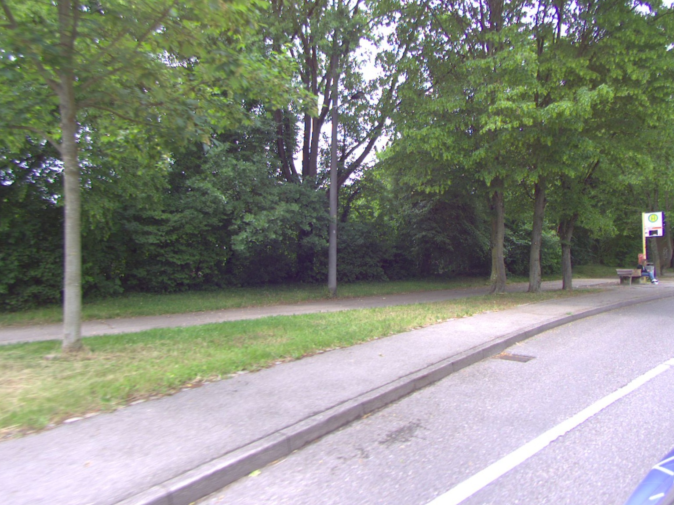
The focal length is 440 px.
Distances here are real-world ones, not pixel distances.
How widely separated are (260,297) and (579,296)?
412 inches

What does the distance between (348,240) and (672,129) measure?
1196cm

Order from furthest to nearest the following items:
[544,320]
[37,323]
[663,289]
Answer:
[663,289]
[37,323]
[544,320]

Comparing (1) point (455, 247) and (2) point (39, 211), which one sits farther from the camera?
(1) point (455, 247)

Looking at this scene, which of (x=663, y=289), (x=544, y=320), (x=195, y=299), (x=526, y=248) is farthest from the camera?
(x=526, y=248)

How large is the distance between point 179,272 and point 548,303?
11.7 metres

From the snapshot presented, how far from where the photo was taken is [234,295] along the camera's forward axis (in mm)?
15530

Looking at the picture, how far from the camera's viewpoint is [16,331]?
886cm

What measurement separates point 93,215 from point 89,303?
11.7ft

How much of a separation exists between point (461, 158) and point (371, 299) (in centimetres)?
541

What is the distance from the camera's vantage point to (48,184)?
1119 cm

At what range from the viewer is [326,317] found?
9.31m

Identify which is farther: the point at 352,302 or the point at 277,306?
the point at 352,302

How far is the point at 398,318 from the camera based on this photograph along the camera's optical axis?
8.89 m

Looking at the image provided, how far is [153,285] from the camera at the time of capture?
14.6 m

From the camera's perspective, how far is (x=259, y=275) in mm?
19677

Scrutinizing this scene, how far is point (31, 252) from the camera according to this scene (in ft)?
36.9

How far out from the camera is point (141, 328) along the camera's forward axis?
8.87 m

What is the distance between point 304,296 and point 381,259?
362 inches

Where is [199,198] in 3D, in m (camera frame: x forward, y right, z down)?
(14.17, -4.53, -1.72)

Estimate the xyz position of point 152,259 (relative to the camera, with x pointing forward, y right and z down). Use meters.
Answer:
(15.15, -6.53, 0.23)

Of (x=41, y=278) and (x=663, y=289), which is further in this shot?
(x=663, y=289)

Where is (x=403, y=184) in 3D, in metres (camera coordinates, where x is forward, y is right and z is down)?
(15.53, 2.34, -2.32)
